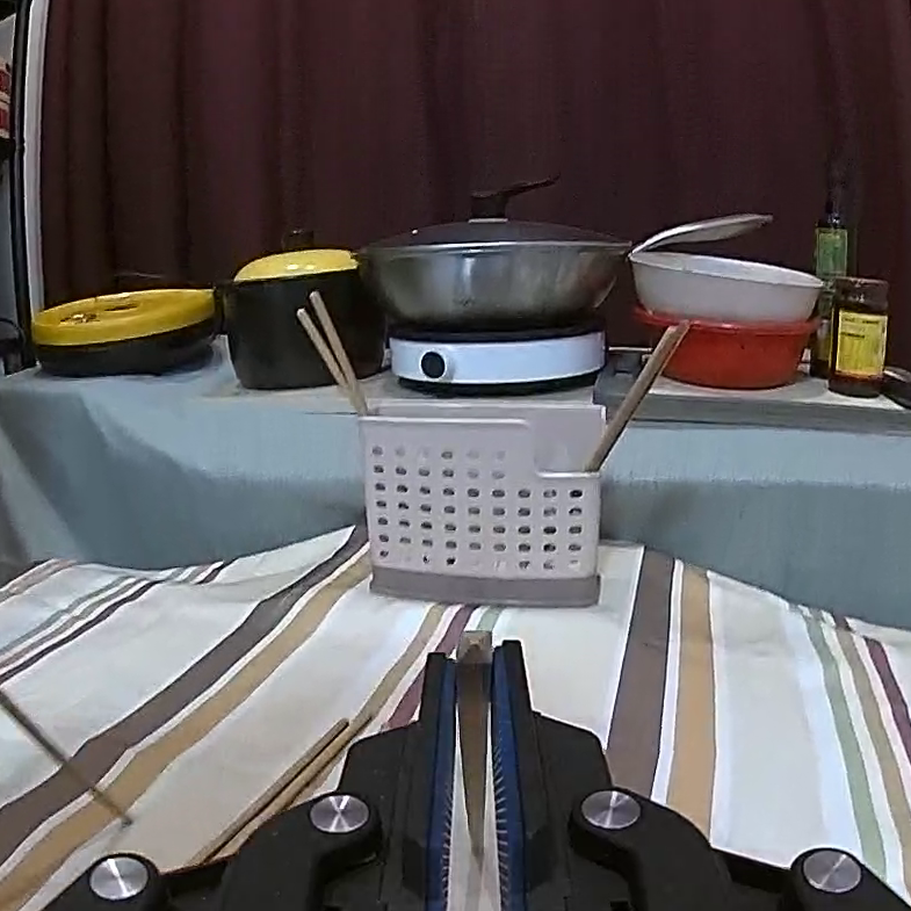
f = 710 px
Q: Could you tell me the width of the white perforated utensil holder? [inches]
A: It's about 7.2 inches across.
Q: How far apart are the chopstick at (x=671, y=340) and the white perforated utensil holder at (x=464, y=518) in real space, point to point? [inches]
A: 8.1 inches or so.
